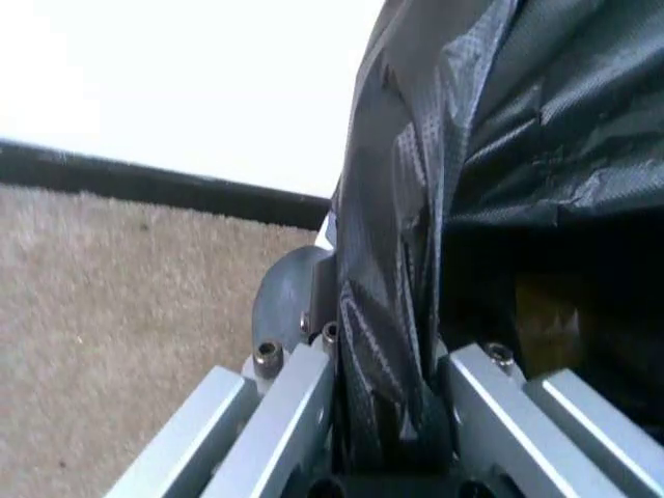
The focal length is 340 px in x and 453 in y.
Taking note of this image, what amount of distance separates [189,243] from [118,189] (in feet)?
0.327

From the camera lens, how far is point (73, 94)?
34.6cm

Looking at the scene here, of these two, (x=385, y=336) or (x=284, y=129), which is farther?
(x=284, y=129)

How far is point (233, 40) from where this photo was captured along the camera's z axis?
0.326 meters

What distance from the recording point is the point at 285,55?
1.124 ft

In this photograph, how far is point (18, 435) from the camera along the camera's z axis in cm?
30.9

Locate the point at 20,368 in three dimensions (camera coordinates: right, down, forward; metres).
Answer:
(-0.305, 0.086, 0.329)

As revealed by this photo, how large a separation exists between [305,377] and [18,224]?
46.1 cm

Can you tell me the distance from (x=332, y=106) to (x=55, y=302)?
34.8 cm

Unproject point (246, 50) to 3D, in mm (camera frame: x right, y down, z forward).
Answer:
(-83, -151, 334)

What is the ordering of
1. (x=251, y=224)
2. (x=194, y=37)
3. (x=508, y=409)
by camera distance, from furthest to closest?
(x=251, y=224)
(x=194, y=37)
(x=508, y=409)

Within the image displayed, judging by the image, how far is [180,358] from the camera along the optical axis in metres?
0.391

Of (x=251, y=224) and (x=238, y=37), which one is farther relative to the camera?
(x=251, y=224)

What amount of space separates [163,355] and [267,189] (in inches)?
8.04

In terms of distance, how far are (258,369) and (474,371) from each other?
0.055 metres

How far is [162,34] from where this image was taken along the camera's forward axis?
31.4 centimetres

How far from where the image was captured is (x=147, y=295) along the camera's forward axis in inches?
16.04

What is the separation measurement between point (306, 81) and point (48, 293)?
331 millimetres

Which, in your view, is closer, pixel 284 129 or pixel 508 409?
pixel 508 409

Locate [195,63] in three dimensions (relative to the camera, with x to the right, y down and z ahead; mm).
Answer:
(-135, -142, 338)

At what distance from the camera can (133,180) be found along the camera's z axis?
42.5cm

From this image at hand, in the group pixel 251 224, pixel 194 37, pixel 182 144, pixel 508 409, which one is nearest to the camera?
pixel 508 409

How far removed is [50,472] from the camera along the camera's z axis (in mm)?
308
